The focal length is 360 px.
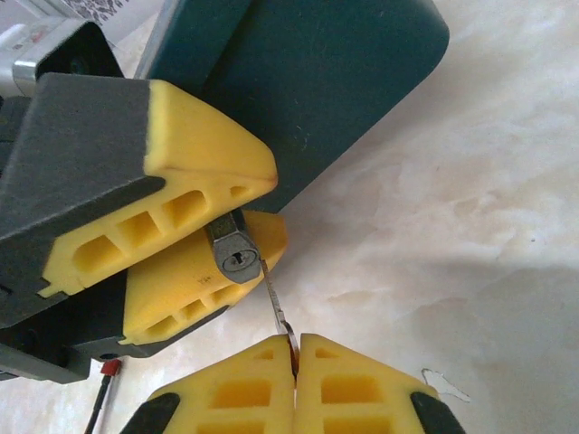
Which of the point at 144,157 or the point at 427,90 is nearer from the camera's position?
the point at 144,157

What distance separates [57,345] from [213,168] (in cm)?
7.6

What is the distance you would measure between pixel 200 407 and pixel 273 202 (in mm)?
109

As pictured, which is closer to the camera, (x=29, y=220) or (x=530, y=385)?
(x=29, y=220)

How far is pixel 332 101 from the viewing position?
119mm

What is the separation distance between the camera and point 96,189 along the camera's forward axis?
0.240ft

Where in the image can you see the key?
(275, 300)

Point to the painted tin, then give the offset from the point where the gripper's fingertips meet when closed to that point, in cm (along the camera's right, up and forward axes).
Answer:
[344,81], offset (1.7, 8.0, 2.0)

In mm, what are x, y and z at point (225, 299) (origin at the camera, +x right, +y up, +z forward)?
(-23, -28, 129)

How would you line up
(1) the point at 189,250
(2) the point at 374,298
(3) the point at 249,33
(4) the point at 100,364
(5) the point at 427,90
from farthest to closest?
(4) the point at 100,364 > (5) the point at 427,90 > (2) the point at 374,298 > (1) the point at 189,250 > (3) the point at 249,33

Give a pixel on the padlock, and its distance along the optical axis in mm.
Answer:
(237, 257), 108 mm

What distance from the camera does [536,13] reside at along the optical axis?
160 millimetres

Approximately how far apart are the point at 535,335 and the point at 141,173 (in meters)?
0.123

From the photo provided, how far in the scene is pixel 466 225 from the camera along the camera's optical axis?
138 mm

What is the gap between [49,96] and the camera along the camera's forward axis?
0.090 meters

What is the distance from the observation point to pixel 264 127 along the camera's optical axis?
12.4cm

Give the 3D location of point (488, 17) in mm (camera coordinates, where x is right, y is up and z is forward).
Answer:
(99, 101, 175)

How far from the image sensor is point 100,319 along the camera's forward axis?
11.1 cm

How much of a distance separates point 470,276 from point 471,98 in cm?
8.5

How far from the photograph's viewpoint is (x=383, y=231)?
0.160 meters
